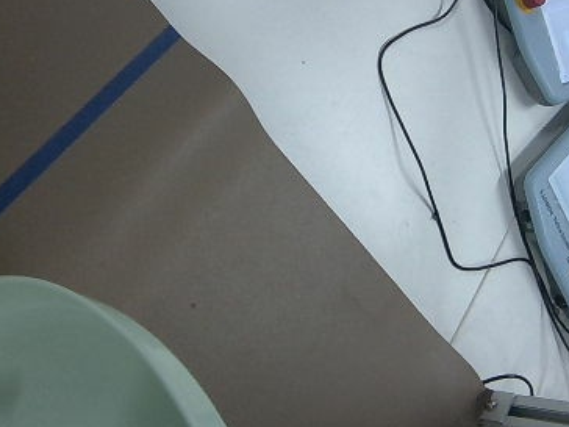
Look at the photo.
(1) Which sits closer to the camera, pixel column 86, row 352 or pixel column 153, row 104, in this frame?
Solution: pixel column 86, row 352
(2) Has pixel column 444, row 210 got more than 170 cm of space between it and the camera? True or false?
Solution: false
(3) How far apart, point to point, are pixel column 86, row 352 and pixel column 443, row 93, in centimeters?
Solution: about 58.1 cm
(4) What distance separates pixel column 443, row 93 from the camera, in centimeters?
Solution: about 73.7 cm
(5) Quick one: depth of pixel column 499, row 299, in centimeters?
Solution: about 76.0 cm
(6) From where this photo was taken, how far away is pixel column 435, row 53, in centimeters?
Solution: about 73.4 cm
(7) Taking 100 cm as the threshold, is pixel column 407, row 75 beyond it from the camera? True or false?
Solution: false
